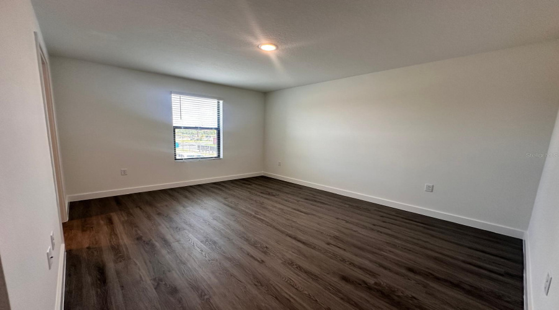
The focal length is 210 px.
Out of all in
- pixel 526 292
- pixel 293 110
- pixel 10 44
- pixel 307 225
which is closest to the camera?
pixel 10 44

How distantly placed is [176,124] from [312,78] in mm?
2901

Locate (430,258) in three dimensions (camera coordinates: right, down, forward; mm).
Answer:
(1532, 1048, 2152)

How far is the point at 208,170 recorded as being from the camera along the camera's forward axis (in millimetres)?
4930

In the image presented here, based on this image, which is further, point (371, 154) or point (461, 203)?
point (371, 154)

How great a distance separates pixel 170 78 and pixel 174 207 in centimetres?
251

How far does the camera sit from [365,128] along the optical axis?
12.6ft

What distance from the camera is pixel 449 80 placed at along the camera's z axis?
2.93m

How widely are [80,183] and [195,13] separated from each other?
11.3ft

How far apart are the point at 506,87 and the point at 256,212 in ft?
11.8

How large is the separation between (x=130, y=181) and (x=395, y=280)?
14.3 ft

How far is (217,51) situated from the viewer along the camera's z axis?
9.12 ft

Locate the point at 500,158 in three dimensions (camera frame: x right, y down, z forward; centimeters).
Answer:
(276, 4, 266)

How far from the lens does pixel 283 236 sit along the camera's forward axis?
2516 mm

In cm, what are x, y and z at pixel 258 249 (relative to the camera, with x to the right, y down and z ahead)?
(-22, 99, 222)

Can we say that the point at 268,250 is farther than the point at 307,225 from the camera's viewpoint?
No

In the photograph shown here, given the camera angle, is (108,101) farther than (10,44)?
Yes

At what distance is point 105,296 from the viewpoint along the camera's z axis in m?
1.56

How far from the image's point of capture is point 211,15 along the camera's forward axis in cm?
193

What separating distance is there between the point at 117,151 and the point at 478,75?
560 cm

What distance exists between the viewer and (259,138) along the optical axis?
19.1ft

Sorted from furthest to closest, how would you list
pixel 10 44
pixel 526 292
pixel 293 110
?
pixel 293 110 > pixel 526 292 > pixel 10 44

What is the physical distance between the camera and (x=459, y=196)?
2.96m
